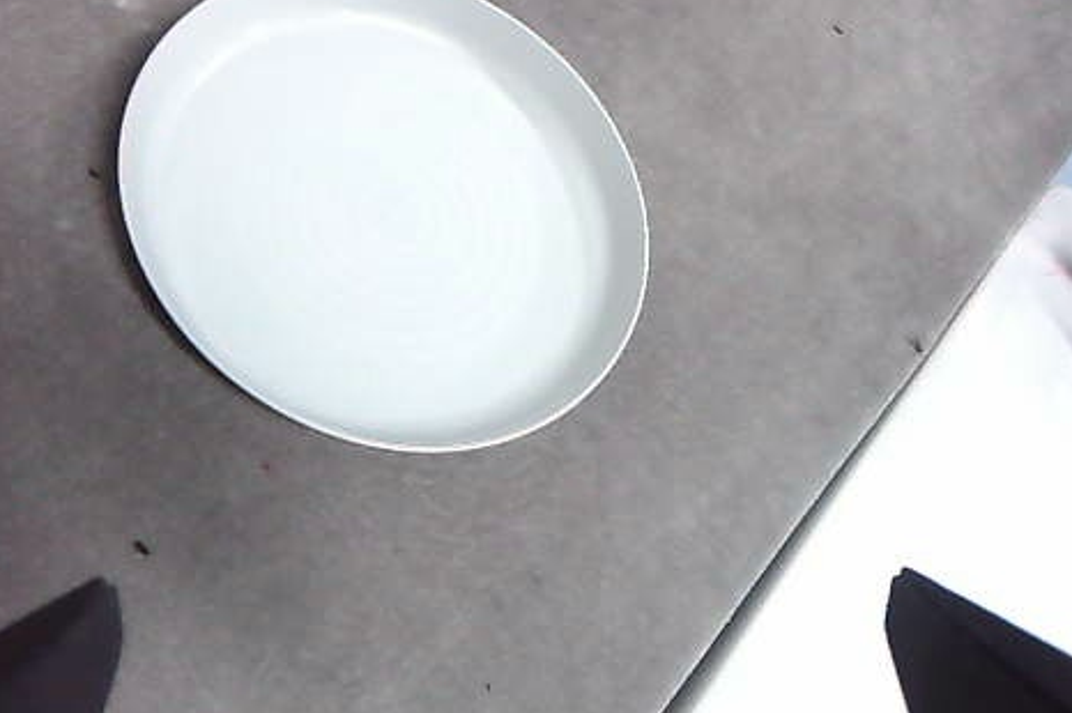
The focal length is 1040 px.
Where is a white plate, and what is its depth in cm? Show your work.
Location: (380, 201)
Edge pixels: (187, 12), (579, 404)
Size in pixels = sqrt((579 - 187)**2 + (404 - 12)**2) = 554 px
Real size ~ 18.9 cm
Depth = focal length * real size / size in pixels = 1040 * 18.9 / 554 = 35.5 cm
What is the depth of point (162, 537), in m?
0.31
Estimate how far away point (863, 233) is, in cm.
46.3
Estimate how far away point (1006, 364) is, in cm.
46.7
